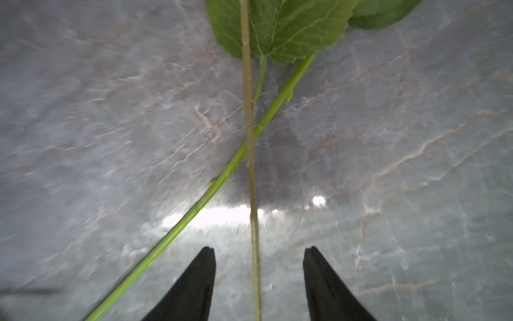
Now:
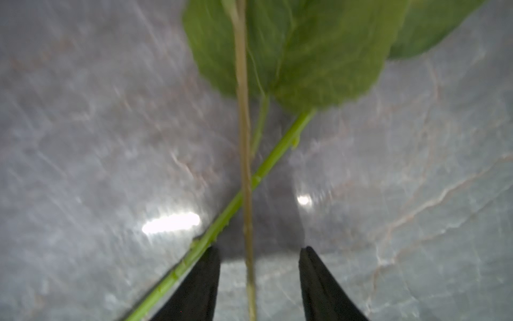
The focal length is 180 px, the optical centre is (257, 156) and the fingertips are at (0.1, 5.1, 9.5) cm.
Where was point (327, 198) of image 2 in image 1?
[317, 147]
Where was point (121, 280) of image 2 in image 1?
[154, 211]
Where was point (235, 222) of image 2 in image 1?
[243, 165]
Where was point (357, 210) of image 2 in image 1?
[343, 159]
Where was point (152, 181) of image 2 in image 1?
[180, 128]
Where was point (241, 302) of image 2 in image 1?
[247, 237]
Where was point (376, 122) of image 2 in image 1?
[357, 81]
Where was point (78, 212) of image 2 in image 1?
[127, 151]
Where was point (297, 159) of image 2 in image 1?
[291, 112]
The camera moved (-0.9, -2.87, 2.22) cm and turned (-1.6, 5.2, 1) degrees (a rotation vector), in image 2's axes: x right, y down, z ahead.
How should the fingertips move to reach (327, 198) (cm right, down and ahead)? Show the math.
Same point in image 1: (317, 147)
Lens distortion: small
With the camera's turn undone = (317, 147) rotated by (1.6, -5.2, -1) degrees = (299, 141)
Parallax in y = 141 - 198 = -57 px
Pixels from centre = 141 - 156 = -15 px
Depth = (focal length * move down - pixels from centre * move ahead) / parallax = (180 * (-2.87) - (-15) * 2.22) / (-57) = (-516.6 - (-33.3)) / (-57) = -483.3 / (-57) = 8.5 cm
Right of the camera = (x - centre x) * depth / focal length = (327 - 257) * 8.5 / 180 = 3.3 cm
Down from the camera = (y - centre y) * depth / focal length = (198 - 156) * 8.5 / 180 = 2.0 cm
From the fingertips = (right, down, depth) - fingertips = (3.3, 2.0, 8.5) - (0.1, 5.1, 9.5) = (3.2, -3.1, -1.0) cm
Between the fingers? no
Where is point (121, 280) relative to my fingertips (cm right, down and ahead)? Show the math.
Same point in image 1: (154, 211)
Lens distortion: small
With the camera's turn undone = (154, 211) rotated by (1.6, -5.2, -1) degrees = (133, 211)
Parallax in y = 211 - 280 = -69 px
Pixels from centre = 211 - 156 = 55 px
Depth = (focal length * move down - pixels from centre * move ahead) / parallax = (180 * (-2.87) - 55 * 2.22) / (-69) = (-516.6 - 122.1) / (-69) = -638.7 / (-69) = 9.3 cm
Right of the camera ~ -7.0 cm
Down from the camera ~ 6.0 cm
From the fingertips = (right, down, depth) - fingertips = (-7.0, 6.0, 9.3) - (0.1, 5.1, 9.5) = (-7.1, 0.9, -0.2) cm
Between the fingers? no
